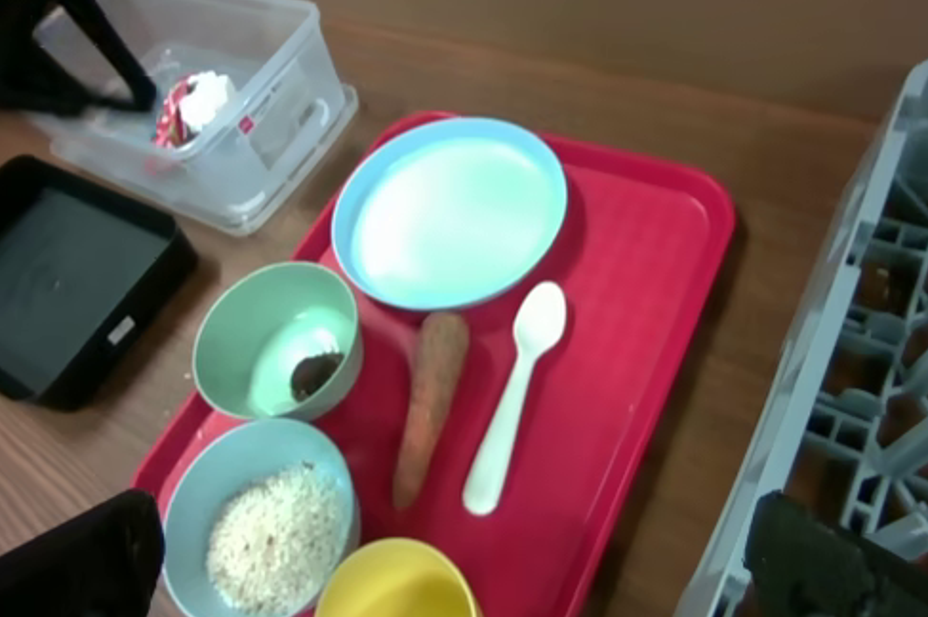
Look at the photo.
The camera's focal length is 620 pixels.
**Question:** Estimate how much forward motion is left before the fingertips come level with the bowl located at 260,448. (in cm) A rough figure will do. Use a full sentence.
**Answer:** To be level with the bowl located at 260,448, the gripper must still advance 24 centimeters.

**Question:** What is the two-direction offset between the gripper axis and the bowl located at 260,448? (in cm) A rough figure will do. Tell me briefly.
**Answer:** You'd move 12 centimeters left and 18 centimeters down.

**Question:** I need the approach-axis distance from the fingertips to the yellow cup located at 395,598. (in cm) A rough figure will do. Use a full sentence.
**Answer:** The forward distance from the fingertips along the tool axis to the yellow cup located at 395,598 is 15 centimeters.

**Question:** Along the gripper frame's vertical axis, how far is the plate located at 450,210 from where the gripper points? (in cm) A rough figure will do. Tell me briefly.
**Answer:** It's 7 centimeters down.

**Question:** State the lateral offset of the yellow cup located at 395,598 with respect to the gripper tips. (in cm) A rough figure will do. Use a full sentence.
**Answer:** Centering the tool tip on the yellow cup located at 395,598 calls for a sideways translation of 3 centimeters left.

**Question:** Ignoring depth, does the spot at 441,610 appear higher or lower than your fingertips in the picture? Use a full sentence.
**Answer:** In the picture, the spot at 441,610 appears lower than the fingertips.

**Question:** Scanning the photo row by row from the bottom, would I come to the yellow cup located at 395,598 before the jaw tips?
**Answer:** Yes.

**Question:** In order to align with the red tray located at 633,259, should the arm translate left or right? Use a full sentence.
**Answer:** Measured against the claw, the red tray located at 633,259 lies right.

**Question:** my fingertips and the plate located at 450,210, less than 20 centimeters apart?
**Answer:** No

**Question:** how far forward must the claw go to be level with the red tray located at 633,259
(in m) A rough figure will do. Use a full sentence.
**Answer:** The approach-axis offset between the TCP and the red tray located at 633,259 is 0.34 meters.

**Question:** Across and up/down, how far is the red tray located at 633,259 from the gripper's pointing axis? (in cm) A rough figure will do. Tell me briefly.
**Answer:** Move 12 centimeters right and 9 centimeters down.

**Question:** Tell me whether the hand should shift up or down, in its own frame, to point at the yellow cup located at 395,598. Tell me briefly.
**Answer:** You'd move down.

